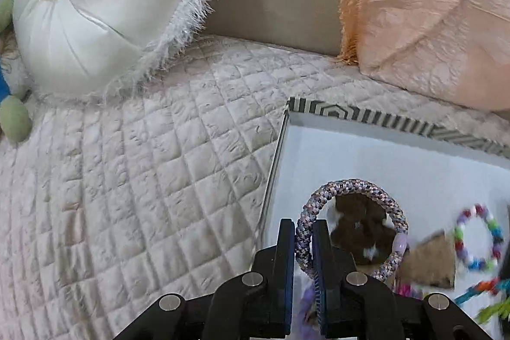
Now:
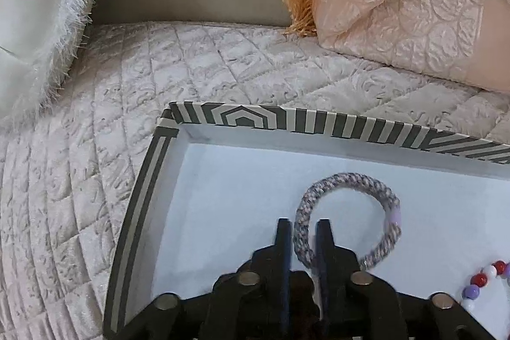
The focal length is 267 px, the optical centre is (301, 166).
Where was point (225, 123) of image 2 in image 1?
[320, 114]
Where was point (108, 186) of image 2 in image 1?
[221, 150]
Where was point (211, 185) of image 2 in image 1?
[309, 150]
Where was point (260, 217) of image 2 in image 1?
[341, 169]
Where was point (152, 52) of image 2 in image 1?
[235, 61]
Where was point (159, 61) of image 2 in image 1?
[244, 69]
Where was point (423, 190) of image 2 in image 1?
[429, 161]
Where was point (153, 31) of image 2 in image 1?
[227, 44]
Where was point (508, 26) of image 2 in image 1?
[484, 65]
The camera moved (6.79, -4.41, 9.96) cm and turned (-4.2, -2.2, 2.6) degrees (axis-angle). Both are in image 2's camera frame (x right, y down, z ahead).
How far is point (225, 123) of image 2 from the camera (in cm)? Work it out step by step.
In image 1: (320, 114)
Lens distortion: small
Without the rotation = (320, 114) rotated by (4.2, 2.2, -2.6) degrees = (328, 92)
Disparity in x = 328 - 225 = 103 px
Pixels from centre = 328 - 301 = 27 px
Depth = (focal length * move right - pixels from centre * move ahead) / disparity = (267 * 6.79 - 27 * 9.96) / 103 = (1812.93 - 268.92) / 103 = 1544.01 / 103 = 15.0 cm
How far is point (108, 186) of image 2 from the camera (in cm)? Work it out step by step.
In image 1: (221, 150)
Lens distortion: too large to triangulate
Depth by eye ≈ 15.0 cm
